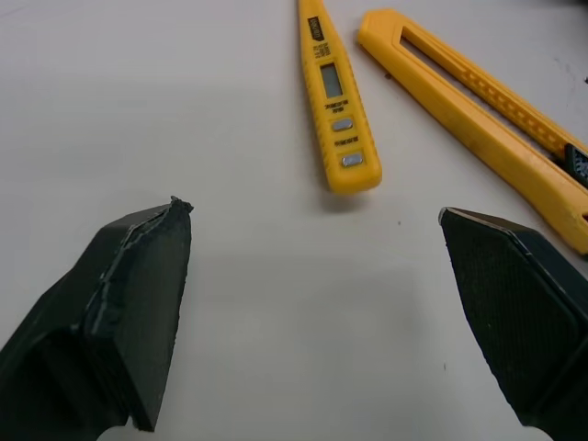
Input: What's the camera depth reading for pixel (x=370, y=35)?
Output: 16.7 cm
Input: closest to cam between pixel (x=278, y=365) and pixel (x=463, y=71)?
Output: Pixel (x=278, y=365)
Input: Give me the direct distance from pixel (x=104, y=239) to pixel (x=532, y=196).
Output: 14.7 cm
